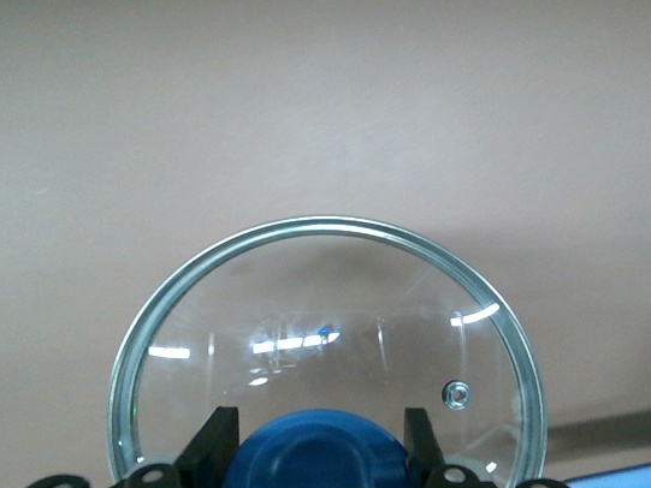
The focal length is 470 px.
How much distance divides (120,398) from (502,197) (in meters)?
0.29

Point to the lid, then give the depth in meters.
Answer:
(323, 321), 0.374 meters

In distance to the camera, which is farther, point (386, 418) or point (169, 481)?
point (386, 418)

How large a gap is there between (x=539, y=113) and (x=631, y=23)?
9.1cm

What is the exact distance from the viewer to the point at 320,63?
0.35 m

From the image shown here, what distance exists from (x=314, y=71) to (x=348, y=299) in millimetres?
177

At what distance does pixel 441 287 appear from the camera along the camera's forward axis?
366mm

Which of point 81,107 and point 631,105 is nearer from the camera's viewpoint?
point 631,105

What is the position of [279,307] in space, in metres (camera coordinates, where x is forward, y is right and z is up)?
(0.372, -0.036, -0.050)

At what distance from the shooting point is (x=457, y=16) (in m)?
0.34

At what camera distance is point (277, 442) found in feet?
0.49

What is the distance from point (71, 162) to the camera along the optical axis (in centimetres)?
37.9

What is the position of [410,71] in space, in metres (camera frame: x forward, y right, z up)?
(0.349, 0.064, 0.130)

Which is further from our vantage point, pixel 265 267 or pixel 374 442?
pixel 265 267

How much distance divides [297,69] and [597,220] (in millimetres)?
256

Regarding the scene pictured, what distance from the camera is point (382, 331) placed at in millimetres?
365

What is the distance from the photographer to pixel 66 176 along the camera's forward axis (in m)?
0.38

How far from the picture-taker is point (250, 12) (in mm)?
357
